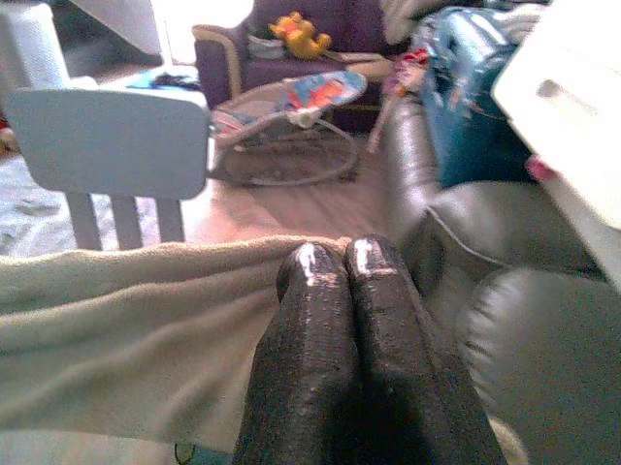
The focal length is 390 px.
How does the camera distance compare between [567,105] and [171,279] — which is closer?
[171,279]

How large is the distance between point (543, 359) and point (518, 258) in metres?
0.140

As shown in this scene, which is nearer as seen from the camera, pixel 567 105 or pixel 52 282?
pixel 52 282

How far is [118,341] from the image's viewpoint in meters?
0.103

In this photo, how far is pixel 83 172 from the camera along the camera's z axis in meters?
0.719

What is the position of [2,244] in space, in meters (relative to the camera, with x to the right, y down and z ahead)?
(-1.060, 0.056, 1.346)

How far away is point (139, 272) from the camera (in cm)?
10.6

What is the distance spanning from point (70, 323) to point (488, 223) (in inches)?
20.46

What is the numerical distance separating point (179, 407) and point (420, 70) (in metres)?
1.409

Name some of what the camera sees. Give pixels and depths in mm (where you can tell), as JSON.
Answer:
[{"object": "baby bouncer", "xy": [291, 107]}, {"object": "purple armchair", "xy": [291, 61]}, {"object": "grey leather sofa", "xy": [504, 291], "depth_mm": 427}]

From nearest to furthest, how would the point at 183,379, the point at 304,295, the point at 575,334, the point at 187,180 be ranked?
the point at 304,295 < the point at 183,379 < the point at 575,334 < the point at 187,180

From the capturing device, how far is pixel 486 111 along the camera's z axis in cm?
63.4

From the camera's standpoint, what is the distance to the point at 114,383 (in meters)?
0.099

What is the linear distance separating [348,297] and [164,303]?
0.056 meters

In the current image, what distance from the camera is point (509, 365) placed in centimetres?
36.5

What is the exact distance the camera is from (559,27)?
1.450ft

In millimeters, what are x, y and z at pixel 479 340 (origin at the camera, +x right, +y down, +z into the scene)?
(167, 113, 401)

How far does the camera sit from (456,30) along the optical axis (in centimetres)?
89.2
